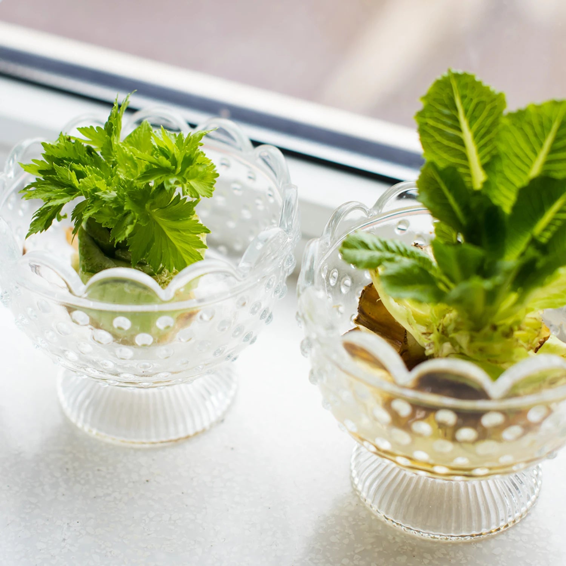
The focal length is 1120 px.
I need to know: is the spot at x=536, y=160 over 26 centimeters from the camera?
Yes.
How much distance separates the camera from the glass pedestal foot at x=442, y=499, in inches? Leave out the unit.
16.5
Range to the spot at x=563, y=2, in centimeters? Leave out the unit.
52.4
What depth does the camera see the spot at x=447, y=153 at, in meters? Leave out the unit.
0.387
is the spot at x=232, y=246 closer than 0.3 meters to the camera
No.
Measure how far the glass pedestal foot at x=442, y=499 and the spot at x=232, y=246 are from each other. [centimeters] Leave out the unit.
15.4
